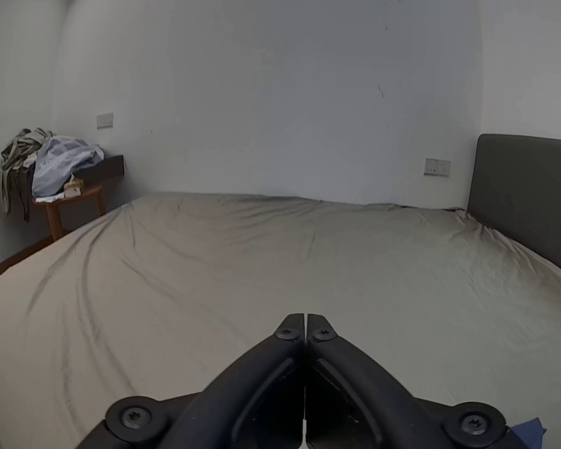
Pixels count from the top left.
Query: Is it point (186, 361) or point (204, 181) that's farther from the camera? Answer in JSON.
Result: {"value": "point (204, 181)"}
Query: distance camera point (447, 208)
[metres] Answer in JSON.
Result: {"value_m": 1.30}
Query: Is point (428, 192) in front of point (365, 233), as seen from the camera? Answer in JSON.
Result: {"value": false}
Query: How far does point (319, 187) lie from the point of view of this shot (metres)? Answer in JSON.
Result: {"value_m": 1.37}
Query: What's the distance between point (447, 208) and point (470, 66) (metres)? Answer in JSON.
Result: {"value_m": 0.92}
